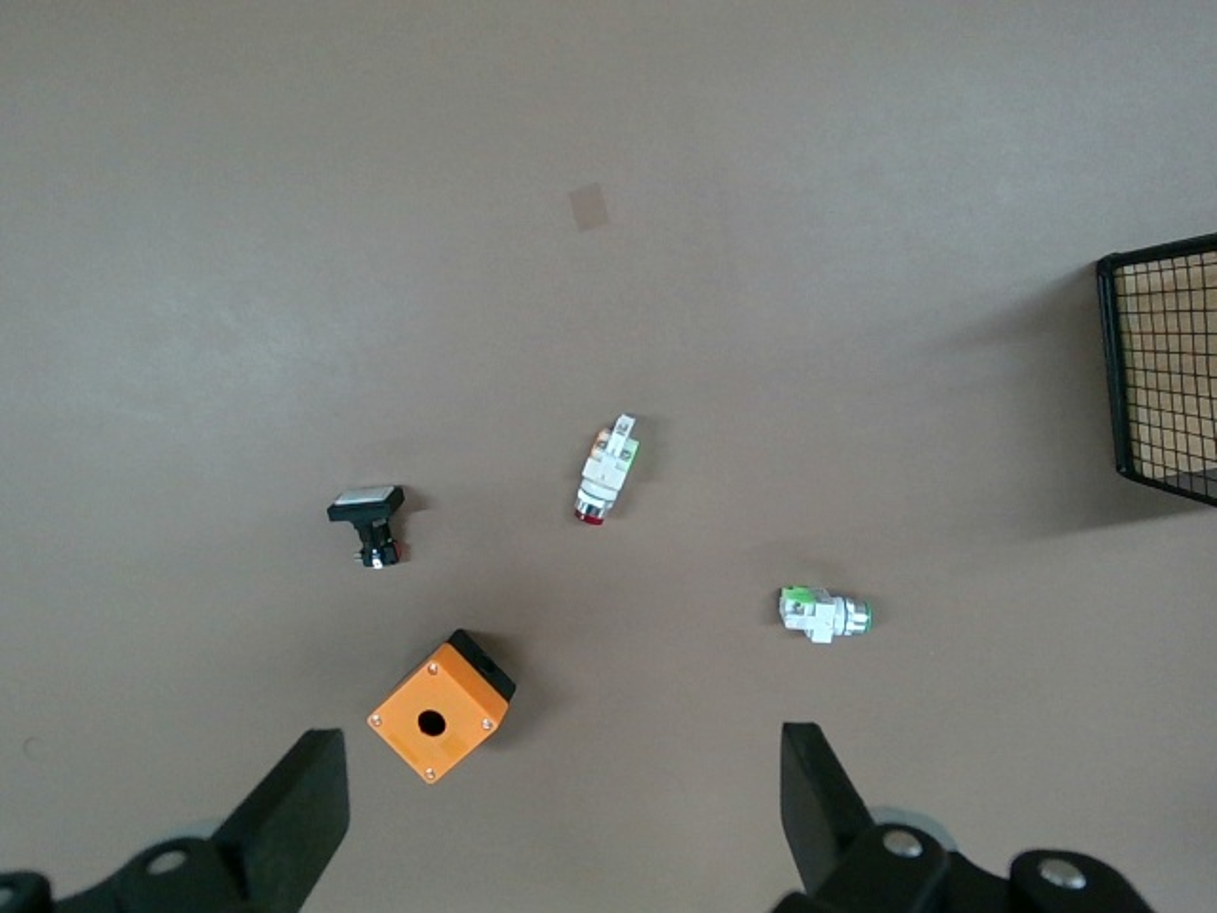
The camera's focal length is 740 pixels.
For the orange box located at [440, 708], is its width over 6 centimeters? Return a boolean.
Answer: true
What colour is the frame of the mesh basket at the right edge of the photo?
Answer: The frame of the mesh basket is black.
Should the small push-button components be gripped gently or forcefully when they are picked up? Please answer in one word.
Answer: Gently
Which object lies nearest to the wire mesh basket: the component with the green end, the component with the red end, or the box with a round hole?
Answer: The component with the green end
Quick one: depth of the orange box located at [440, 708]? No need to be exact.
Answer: about 55 centimeters
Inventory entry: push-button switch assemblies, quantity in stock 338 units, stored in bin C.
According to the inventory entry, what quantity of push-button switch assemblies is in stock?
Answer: The inventory entry lists 338 units in stock.
